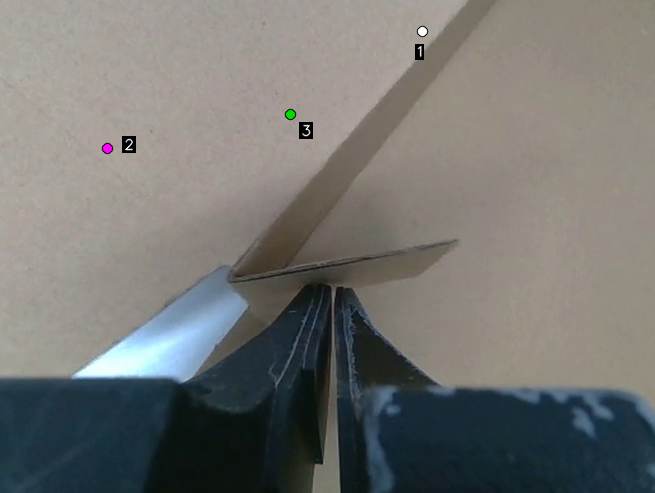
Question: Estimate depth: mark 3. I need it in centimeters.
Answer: 19.0 centimetres.

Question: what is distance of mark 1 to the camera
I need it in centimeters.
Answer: 19.9 centimetres.

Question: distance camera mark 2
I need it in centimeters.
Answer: 17.9 centimetres.

